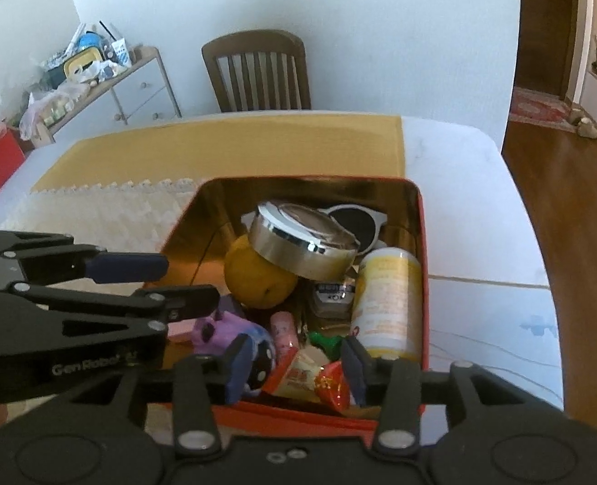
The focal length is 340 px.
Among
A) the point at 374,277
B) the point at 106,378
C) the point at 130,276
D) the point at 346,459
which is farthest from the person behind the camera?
the point at 374,277

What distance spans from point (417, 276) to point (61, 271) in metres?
0.207

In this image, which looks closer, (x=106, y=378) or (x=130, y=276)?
(x=106, y=378)

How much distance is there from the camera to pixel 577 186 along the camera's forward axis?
4.427 feet

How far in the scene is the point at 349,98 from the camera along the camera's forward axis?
1.112 m

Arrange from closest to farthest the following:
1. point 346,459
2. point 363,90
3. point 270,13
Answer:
point 346,459, point 270,13, point 363,90

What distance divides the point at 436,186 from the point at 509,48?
36.20 inches

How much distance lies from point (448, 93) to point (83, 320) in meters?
1.201

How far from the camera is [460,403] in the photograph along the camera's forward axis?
0.067m

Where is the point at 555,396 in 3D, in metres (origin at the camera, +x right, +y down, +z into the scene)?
(0.182, 0.105, 0.168)

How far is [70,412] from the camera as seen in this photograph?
5.3 centimetres

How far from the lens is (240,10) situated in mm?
934

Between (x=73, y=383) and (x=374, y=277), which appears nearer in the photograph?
(x=73, y=383)

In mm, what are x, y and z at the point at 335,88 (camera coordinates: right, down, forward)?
(127, -540, 1098)

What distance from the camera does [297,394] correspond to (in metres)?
0.173

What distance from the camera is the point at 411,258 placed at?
0.687ft

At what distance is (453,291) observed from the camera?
0.806ft

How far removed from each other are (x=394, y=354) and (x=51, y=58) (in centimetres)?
141.0

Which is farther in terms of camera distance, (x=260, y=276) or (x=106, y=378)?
(x=260, y=276)

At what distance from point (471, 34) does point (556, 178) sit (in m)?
1.075

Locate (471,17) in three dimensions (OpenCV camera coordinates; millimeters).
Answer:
(532, -710, 776)

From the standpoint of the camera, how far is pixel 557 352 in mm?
190

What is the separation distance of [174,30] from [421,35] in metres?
0.859
